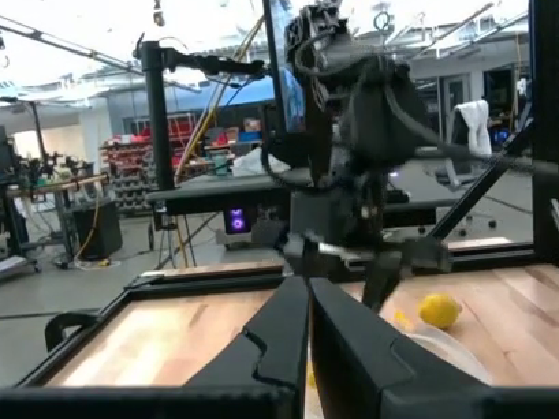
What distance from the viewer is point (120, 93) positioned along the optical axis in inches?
192.77

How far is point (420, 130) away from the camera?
329 millimetres

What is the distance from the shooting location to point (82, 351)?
63.9cm

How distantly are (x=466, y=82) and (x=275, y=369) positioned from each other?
17.000 ft

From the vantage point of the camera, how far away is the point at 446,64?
4713 mm

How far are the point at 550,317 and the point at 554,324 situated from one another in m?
0.022

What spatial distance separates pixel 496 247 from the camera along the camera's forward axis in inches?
32.67

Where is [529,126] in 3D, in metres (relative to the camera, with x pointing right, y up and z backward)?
(0.416, 0.138, -0.747)

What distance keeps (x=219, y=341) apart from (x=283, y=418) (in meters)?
0.620

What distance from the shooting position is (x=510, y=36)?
461.3 cm

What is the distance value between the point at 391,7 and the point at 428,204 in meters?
4.181

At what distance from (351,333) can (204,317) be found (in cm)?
66.9

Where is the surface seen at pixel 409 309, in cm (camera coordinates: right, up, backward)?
(19.6, -15.1, -67.1)

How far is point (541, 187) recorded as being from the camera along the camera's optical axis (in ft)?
2.549

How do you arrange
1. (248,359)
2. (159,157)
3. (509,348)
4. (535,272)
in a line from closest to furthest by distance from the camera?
(248,359) < (509,348) < (535,272) < (159,157)

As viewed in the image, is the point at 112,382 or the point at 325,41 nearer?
the point at 325,41

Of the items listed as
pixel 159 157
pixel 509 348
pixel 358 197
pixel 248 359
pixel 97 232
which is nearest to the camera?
pixel 248 359

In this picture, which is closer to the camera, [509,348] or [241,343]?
[241,343]

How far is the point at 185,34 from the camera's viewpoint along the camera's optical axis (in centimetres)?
458.6

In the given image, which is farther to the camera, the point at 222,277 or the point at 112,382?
the point at 222,277

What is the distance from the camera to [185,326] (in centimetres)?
68.4

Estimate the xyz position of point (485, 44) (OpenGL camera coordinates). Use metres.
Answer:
(2.130, 1.707, -4.644)
